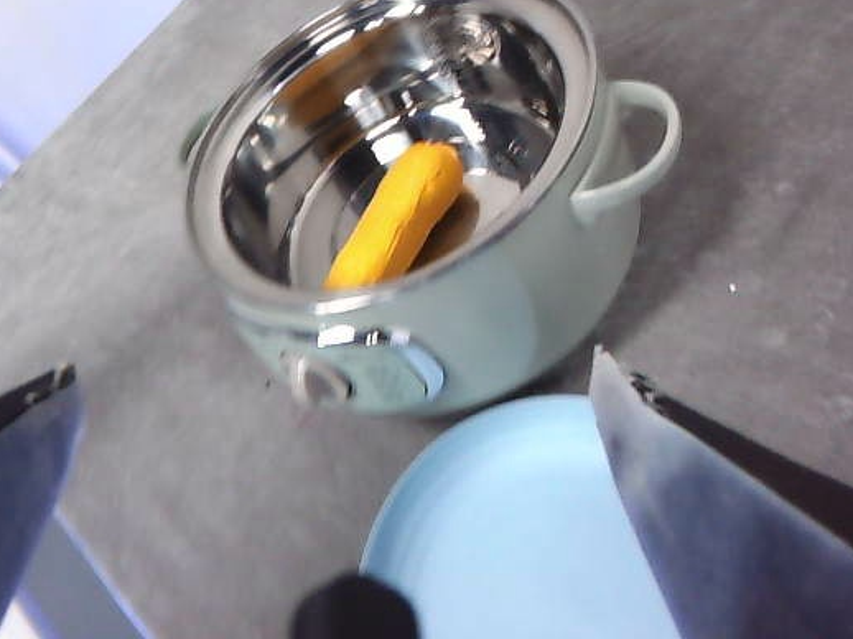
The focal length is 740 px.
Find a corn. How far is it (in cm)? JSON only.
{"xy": [420, 186], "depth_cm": 43.0}
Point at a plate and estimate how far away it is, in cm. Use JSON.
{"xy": [504, 536], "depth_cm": 37.1}
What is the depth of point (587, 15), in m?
0.577
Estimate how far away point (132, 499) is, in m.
0.488
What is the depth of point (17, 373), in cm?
61.5
